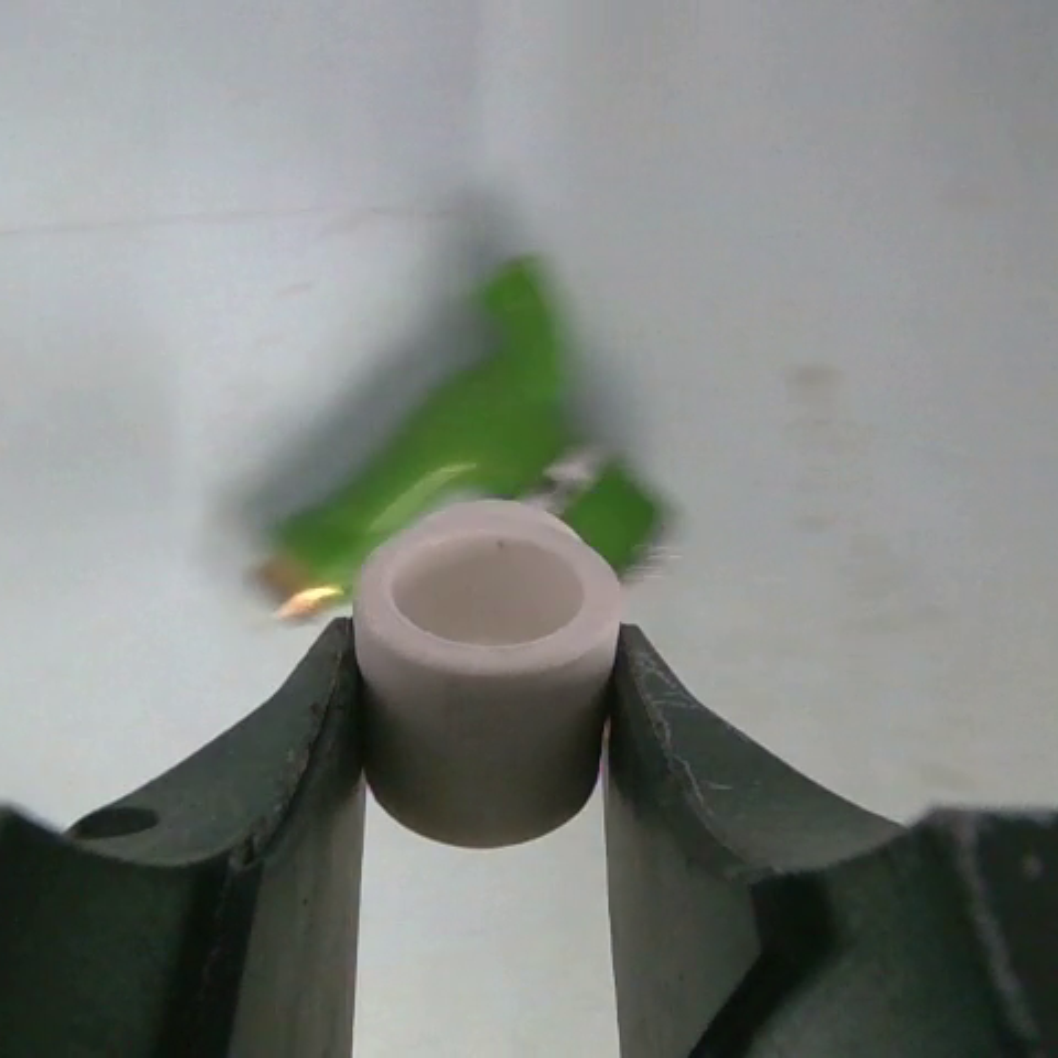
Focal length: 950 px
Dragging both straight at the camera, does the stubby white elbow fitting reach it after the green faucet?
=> No
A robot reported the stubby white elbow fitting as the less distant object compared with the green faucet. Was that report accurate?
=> Yes
